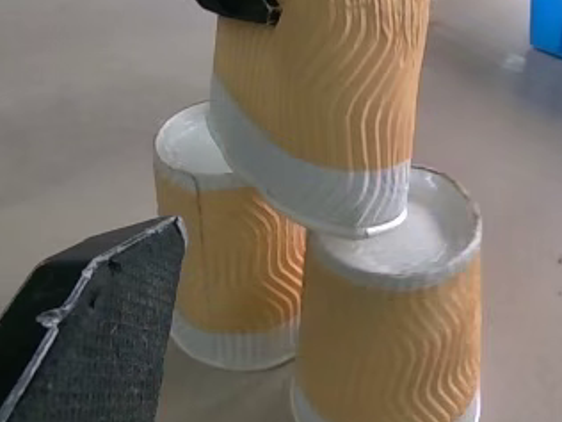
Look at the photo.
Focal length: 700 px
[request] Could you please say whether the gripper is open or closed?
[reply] It is open.
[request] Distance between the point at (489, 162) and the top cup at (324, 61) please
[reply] About 222 mm
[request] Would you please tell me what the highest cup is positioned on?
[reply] The highest cup is on top of the two lower upside-down cups.
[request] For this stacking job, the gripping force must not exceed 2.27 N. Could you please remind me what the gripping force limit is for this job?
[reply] 2.27 N
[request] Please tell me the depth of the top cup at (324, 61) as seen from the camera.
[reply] About 188 mm
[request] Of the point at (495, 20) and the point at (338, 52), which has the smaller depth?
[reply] The point at (338, 52)
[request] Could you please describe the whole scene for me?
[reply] Three upside-down cups with wavy, ridged tan sides and white bands are stacked on a plain greyish surface, two below and one above. Black gripper parts are visible at the left and top of the view. Part of a blue object shows in the top right corner.
